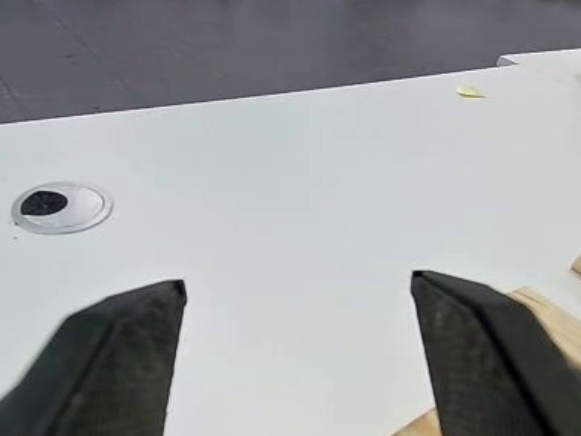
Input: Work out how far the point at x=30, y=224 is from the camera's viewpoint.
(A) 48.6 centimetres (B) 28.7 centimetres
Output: (B) 28.7 centimetres
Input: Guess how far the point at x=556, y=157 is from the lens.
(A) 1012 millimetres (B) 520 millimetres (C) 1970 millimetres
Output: (B) 520 millimetres
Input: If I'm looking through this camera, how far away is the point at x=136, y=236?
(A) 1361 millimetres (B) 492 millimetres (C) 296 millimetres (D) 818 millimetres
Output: (C) 296 millimetres
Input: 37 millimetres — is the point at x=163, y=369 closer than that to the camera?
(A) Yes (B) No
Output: (B) No
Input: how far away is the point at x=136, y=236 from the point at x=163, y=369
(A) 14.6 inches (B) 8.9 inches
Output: (B) 8.9 inches
